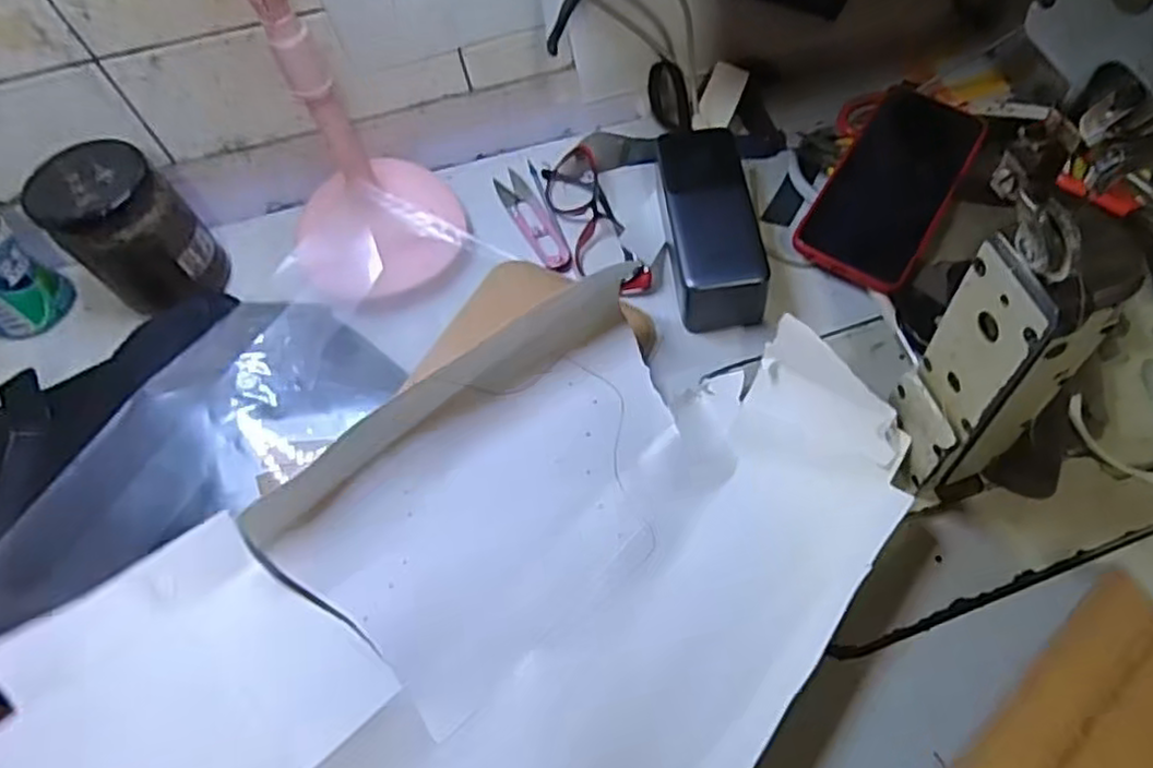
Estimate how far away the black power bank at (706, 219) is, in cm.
49.0
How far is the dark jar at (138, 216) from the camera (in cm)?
45.5
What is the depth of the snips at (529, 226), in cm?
52.5
